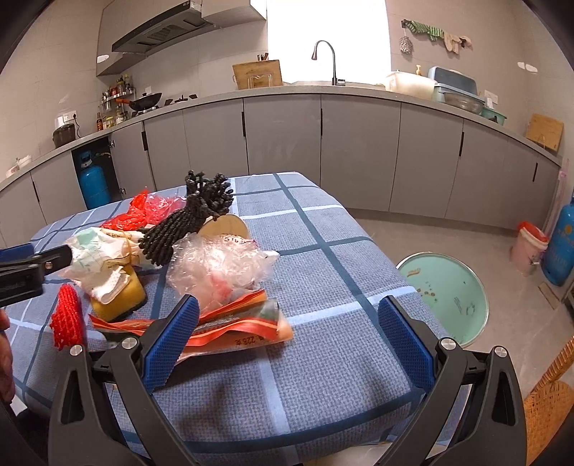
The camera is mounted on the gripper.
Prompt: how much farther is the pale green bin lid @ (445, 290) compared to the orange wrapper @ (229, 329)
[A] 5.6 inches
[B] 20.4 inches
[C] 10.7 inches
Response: [C]

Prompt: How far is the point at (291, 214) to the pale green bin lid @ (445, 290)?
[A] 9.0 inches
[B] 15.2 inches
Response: [B]

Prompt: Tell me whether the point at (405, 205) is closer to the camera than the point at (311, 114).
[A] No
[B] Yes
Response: [A]

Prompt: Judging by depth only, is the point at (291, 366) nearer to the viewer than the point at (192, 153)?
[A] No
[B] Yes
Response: [B]

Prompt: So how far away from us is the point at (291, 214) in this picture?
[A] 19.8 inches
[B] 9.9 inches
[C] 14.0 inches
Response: [C]

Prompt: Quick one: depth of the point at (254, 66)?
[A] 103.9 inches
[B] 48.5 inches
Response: [B]

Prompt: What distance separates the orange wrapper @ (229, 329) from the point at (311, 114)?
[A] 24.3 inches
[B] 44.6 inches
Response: [B]

